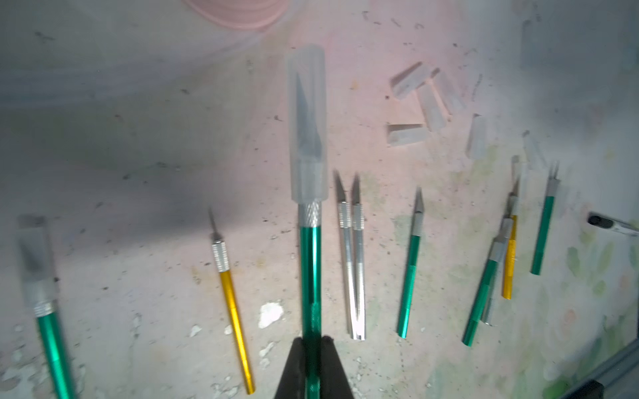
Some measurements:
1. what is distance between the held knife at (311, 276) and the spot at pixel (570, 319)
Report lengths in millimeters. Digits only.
454
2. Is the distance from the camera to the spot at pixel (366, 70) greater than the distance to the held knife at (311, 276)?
Yep
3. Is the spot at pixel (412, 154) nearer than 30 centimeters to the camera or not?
Yep
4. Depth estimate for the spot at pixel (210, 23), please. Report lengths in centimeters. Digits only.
14.4
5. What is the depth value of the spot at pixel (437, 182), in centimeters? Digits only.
22.0
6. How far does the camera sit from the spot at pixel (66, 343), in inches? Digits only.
5.3
